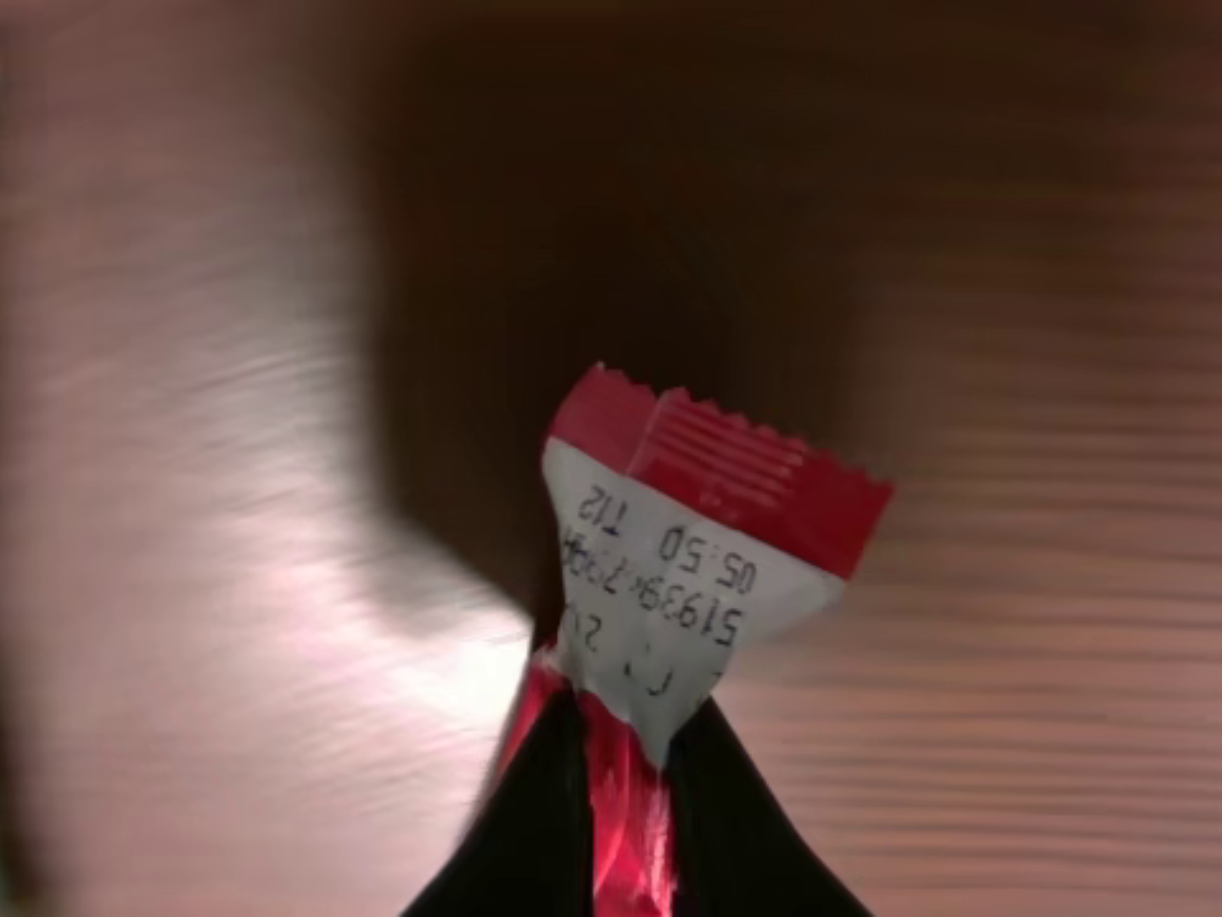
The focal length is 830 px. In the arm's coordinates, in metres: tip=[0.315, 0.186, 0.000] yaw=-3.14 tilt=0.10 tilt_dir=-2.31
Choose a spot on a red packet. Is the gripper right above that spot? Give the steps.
Red packet: pixel (716, 518)
Where the gripper would land: (609, 758)
Offset right in the image ≈ 0.009 m
Offset up in the image ≈ 0.033 m
Image right, in the arm's axes = (cos(yaw), sin(yaw)) = (cos(-3.14), sin(-3.14)) = (-1.000, -0.002)
Image up, in the arm's axes = (-sin(yaw), cos(yaw)) = (0.002, -1.000)
Move = offset right × image right + offset up × image up = 0.009 × (-1.000, -0.002) + 0.033 × (0.002, -1.000) = (-0.009, -0.033) m
Target = tip + move = (0.315, 0.186) + (-0.009, -0.033) = (0.306, 0.153) m
Distance to move = √((-0.009)² + (-0.033)²) = 0.034 m
Lined up (within 0.02 m)? 0.034 ≥ 0.02, so no
